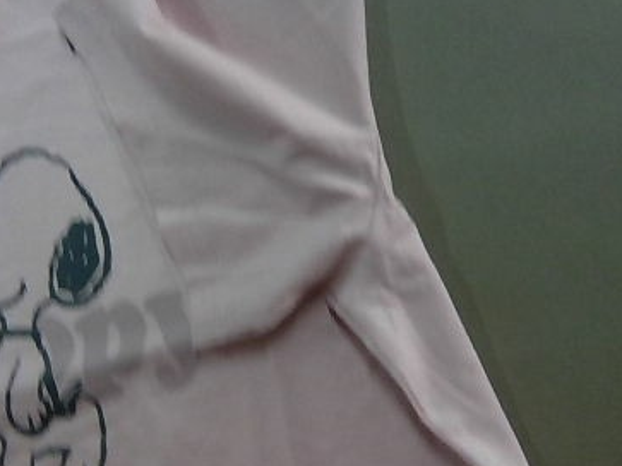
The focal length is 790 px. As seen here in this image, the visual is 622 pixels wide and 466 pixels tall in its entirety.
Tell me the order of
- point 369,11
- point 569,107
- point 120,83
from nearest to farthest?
1. point 569,107
2. point 369,11
3. point 120,83

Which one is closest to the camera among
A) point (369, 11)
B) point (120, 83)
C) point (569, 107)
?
point (569, 107)

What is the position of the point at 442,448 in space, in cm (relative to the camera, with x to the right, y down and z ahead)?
(5.3, 8.6, 32.0)

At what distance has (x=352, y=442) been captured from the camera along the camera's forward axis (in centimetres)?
33.0

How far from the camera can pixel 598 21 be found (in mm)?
310

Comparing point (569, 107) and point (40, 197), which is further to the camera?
point (40, 197)

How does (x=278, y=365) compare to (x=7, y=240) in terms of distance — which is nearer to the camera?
(x=278, y=365)

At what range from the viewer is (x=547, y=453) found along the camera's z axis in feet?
1.018

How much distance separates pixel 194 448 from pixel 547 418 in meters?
0.149

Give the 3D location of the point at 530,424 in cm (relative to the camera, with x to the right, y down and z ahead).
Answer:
(8.5, 7.4, 31.2)

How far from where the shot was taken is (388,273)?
12.96 inches

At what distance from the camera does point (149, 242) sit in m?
0.357

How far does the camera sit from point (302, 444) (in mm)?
335

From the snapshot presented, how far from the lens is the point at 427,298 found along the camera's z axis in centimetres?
32.5

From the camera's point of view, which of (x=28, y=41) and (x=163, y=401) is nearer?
(x=163, y=401)

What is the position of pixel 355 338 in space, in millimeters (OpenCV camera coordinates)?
(19, 44, 332)

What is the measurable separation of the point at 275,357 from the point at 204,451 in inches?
2.10

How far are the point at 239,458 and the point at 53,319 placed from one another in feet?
0.362

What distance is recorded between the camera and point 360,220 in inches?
13.10

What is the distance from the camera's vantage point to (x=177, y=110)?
1.165 feet

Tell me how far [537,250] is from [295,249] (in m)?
0.098

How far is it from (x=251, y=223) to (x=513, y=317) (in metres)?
0.115
